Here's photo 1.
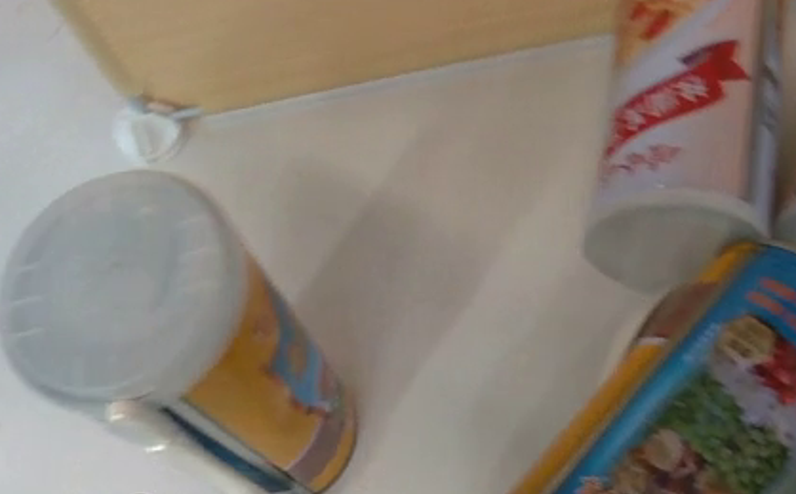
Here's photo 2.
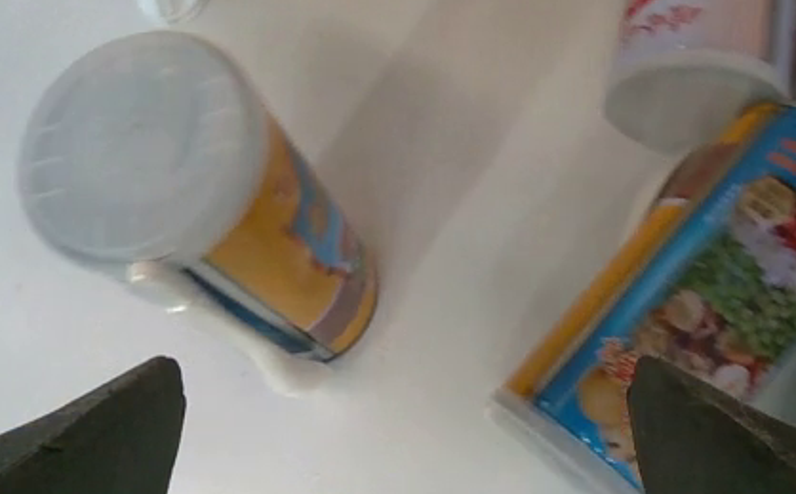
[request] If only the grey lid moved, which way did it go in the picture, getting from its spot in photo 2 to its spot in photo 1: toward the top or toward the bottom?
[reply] toward the bottom
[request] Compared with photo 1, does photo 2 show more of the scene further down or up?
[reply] down
